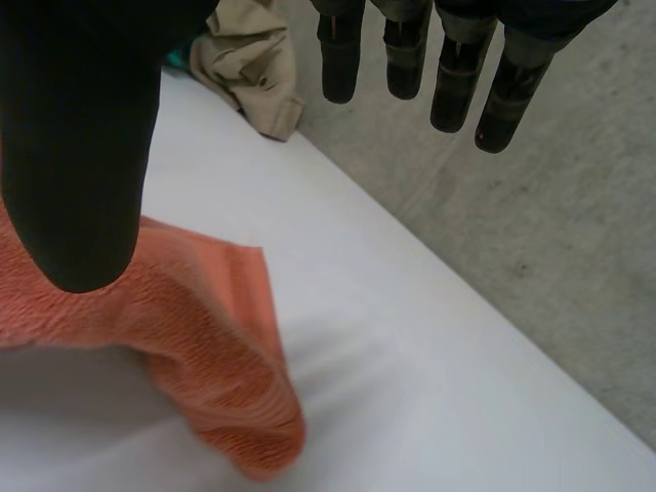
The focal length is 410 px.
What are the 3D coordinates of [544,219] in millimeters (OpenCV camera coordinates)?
(324, -34, 590)

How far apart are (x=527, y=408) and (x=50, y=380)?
0.430 m

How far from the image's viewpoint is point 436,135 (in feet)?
2.233

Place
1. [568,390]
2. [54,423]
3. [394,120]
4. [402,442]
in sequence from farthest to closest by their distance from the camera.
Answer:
[394,120] → [568,390] → [402,442] → [54,423]

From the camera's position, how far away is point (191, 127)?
539 millimetres

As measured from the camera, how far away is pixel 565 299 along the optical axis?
22.77 inches

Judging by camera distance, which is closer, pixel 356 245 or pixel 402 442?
pixel 402 442

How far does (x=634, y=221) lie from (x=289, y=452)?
0.551 m

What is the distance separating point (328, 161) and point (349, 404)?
22.59 inches

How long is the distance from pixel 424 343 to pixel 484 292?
0.911 feet

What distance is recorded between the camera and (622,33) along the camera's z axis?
0.525 meters

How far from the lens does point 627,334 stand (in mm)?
537

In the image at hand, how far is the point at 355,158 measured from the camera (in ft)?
2.556

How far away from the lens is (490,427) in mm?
357

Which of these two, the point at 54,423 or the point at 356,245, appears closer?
the point at 54,423

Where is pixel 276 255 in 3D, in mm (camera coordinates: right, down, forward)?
(-47, 13, 394)

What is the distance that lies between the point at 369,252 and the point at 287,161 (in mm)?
222

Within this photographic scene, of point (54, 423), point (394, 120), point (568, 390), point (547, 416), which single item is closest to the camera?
point (54, 423)

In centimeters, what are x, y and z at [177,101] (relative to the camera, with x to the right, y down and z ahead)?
(-21.4, -20.6, 58.7)

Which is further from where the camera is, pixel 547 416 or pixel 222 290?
pixel 547 416

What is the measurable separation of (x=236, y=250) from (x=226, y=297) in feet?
0.212

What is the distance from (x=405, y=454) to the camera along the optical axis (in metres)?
0.277

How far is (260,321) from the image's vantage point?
303 millimetres
